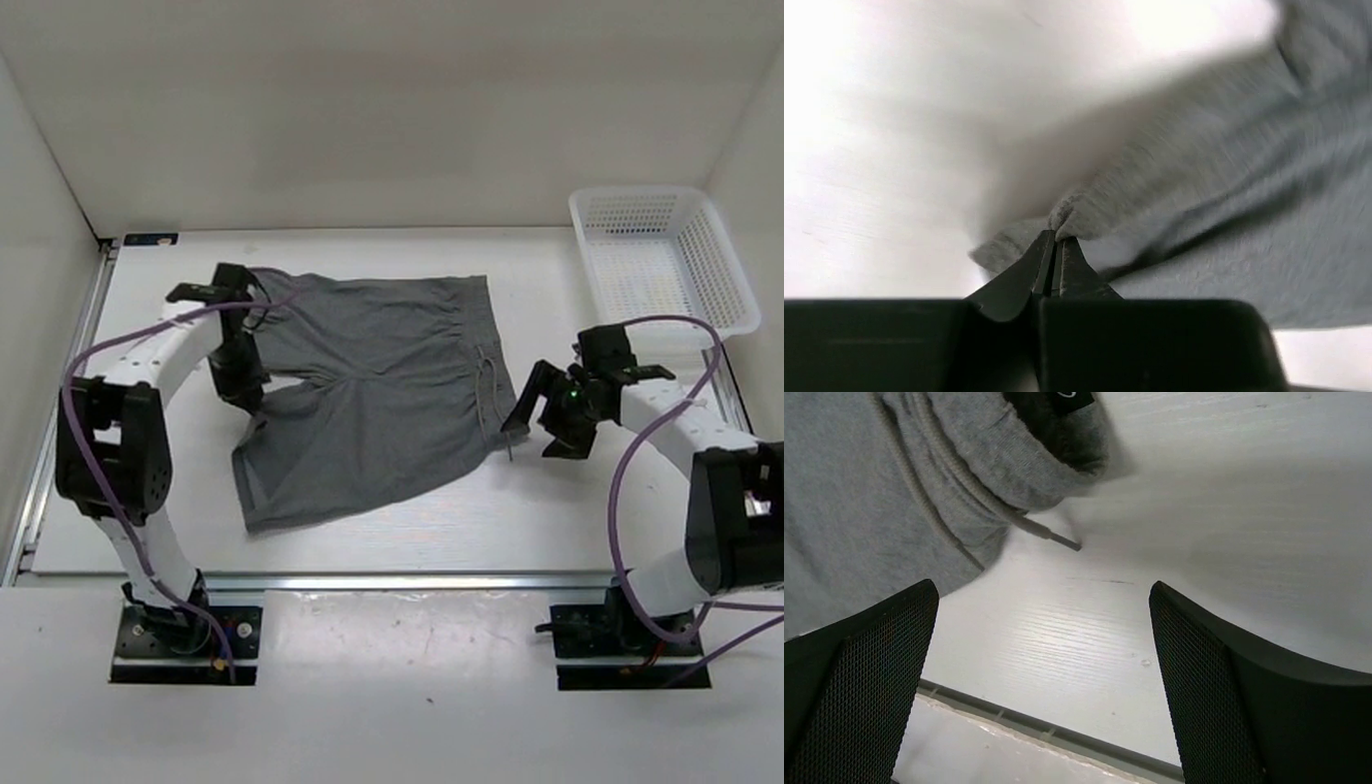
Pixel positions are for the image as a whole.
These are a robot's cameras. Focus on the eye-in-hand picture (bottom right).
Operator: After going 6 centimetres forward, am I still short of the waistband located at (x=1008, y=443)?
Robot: no
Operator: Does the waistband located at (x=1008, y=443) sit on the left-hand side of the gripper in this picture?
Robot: yes
